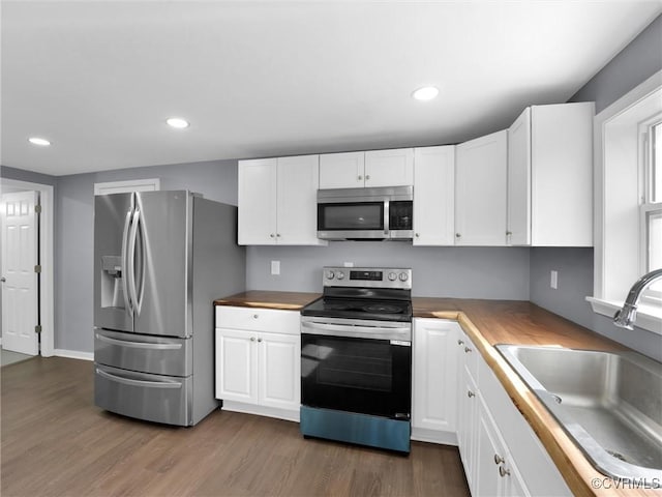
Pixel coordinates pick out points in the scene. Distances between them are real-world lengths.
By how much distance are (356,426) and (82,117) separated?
2.84m

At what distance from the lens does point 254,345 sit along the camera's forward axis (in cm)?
247

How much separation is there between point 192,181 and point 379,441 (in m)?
2.98

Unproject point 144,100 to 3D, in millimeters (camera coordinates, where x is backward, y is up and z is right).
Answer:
(-1908, 907, -1149)

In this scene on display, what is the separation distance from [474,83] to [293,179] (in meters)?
1.52

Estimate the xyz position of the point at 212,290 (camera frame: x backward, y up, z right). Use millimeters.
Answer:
(-2574, -348, -983)

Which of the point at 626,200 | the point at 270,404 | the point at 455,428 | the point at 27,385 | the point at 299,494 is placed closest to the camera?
the point at 626,200

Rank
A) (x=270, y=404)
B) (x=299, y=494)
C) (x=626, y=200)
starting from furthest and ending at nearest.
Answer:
(x=270, y=404) > (x=299, y=494) > (x=626, y=200)

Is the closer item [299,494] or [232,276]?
[299,494]

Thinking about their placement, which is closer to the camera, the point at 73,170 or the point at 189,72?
the point at 189,72

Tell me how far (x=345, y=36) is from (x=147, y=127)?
179cm

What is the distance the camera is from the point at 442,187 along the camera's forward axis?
238cm

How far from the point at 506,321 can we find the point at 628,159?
3.20 feet

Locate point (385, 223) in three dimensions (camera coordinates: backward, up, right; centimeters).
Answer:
(-242, 20, 42)

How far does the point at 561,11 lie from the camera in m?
1.16

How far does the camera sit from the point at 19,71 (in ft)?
5.19

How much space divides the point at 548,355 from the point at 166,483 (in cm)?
215

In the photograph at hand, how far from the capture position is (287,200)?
8.87 ft

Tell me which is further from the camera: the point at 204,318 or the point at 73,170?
the point at 73,170

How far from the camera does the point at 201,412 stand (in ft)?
8.04

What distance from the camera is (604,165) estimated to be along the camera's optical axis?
1.48 metres

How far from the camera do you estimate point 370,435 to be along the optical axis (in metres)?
2.08

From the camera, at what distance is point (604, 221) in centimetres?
147
